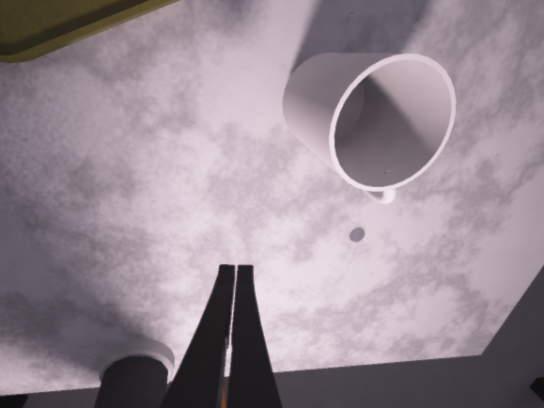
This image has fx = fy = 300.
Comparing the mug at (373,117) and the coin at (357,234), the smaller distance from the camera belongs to the mug.
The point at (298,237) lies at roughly 0.35 m from the camera.
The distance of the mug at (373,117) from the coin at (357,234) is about 0.15 m.
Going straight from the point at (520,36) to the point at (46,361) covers 0.63 m.
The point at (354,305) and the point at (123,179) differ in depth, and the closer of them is the point at (123,179).
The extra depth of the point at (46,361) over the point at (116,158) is 0.08 m.
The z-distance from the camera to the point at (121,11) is 0.21 m.
